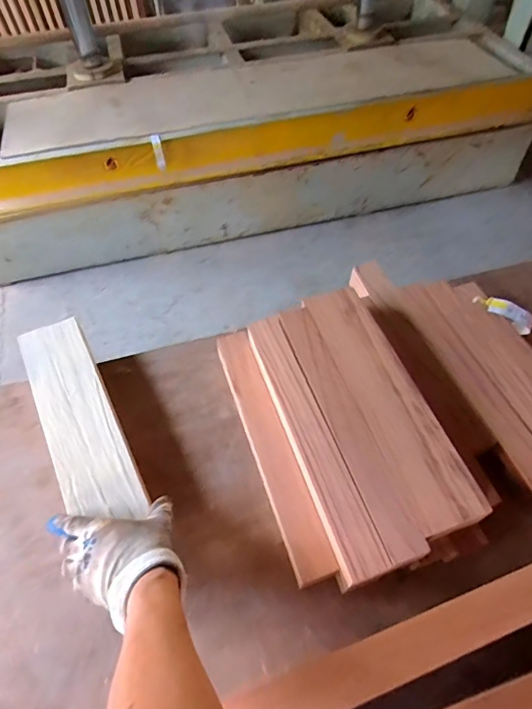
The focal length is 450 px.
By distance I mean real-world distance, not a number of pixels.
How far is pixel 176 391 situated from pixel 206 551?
0.820ft

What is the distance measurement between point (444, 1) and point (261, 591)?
222.3cm

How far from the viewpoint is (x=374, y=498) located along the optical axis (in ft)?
1.734

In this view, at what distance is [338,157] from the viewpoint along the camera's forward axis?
164.7cm

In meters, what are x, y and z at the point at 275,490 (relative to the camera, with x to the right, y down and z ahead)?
(0.013, 0.179, 0.594)

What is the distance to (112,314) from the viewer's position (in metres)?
1.741

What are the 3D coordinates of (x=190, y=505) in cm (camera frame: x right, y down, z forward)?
(-10.4, 20.7, 62.0)

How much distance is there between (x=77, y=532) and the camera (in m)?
0.513

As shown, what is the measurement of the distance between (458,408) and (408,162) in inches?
51.86

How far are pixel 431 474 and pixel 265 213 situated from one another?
144.3 cm

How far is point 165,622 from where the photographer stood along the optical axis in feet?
1.233

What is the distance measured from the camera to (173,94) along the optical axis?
1.506m

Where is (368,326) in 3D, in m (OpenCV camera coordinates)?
(0.151, -0.041, 0.669)

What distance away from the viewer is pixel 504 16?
1.747 metres

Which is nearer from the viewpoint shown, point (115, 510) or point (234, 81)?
point (115, 510)

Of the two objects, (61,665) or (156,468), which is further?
(156,468)

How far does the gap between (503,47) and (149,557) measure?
5.263 feet

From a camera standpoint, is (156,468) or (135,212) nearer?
(156,468)

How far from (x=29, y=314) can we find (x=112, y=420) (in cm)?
131.4

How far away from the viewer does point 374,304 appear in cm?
76.0

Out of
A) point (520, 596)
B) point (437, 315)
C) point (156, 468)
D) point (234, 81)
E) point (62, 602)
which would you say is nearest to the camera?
point (520, 596)

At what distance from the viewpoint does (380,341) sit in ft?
2.136

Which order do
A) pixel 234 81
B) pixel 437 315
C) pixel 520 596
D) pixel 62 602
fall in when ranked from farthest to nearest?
1. pixel 234 81
2. pixel 437 315
3. pixel 62 602
4. pixel 520 596
